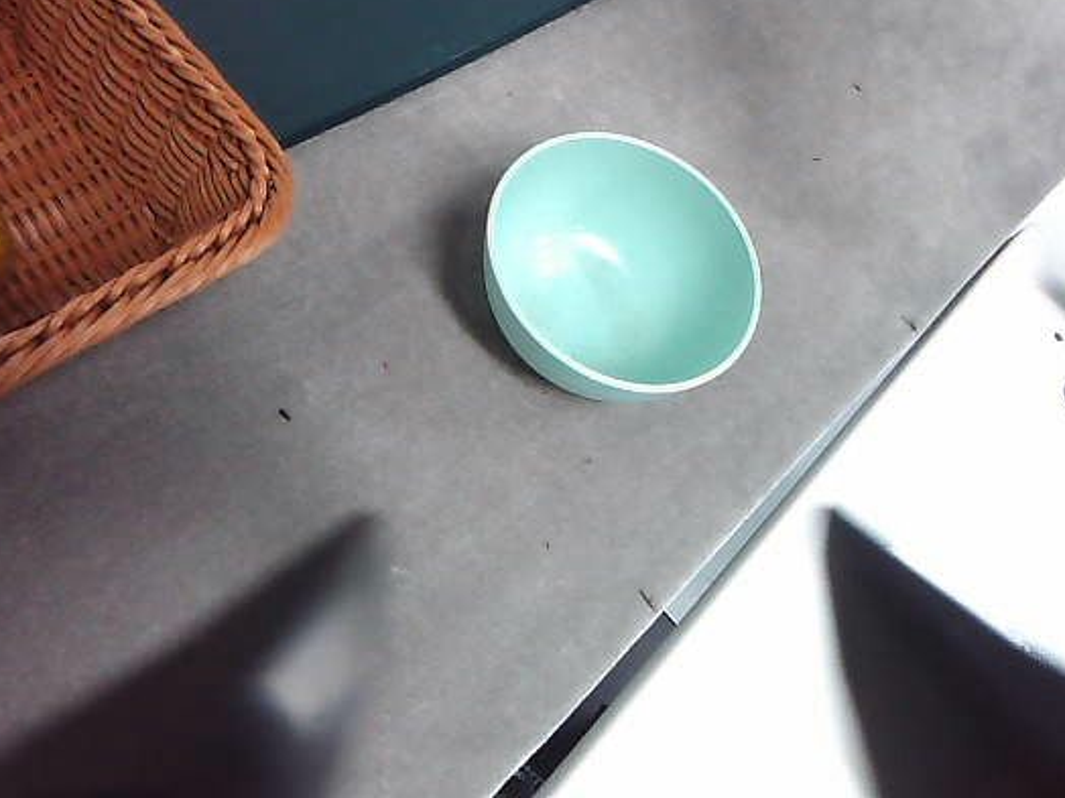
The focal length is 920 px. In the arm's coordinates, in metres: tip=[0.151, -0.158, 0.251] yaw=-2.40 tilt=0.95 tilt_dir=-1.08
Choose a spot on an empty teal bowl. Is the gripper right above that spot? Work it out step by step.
Empty teal bowl: at (620, 267)
Going straight down, the gripper lands at: (384, 746)
Offset right in the picture ~ 0.084 m
Offset up in the picture ~ 0.206 m
Picture right, in the arm's axes = (cos(yaw), sin(yaw)) = (cos(-2.40), sin(-2.40)) = (-0.737, -0.675)
Picture up, in the arm's axes = (-sin(yaw), cos(yaw)) = (0.675, -0.737)
Move = offset right * picture right + offset up * picture up = 0.084 * (-0.737, -0.675) + 0.206 * (0.675, -0.737) = (0.077, -0.209) m
Target = tip + move = (0.151, -0.158) + (0.077, -0.209) = (0.228, -0.367) m
Distance to move = sqrt(0.077**2 + (-0.209)**2) = 0.223 m
Lined up (within 0.02 m)? 0.223 >= 0.02, so no
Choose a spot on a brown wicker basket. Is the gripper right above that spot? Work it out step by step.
Brown wicker basket: at (116, 169)
Going straight down, the gripper lands at: (384, 746)
Offset right in the picture ~ -0.127 m
Offset up in the picture ~ 0.194 m
Picture right, in the arm's axes = (cos(yaw), sin(yaw)) = (cos(-2.40), sin(-2.40)) = (-0.737, -0.675)
Picture up, in the arm's axes = (-sin(yaw), cos(yaw)) = (0.675, -0.737)
Move = offset right * picture right + offset up * picture up = -0.127 * (-0.737, -0.675) + 0.194 * (0.675, -0.737) = (0.225, -0.057) m
Target = tip + move = (0.151, -0.158) + (0.225, -0.057) = (0.376, -0.215) m
Distance to move = sqrt(0.225**2 + (-0.057)**2) = 0.232 m
Lined up (within 0.02 m)? 0.232 >= 0.02, so no
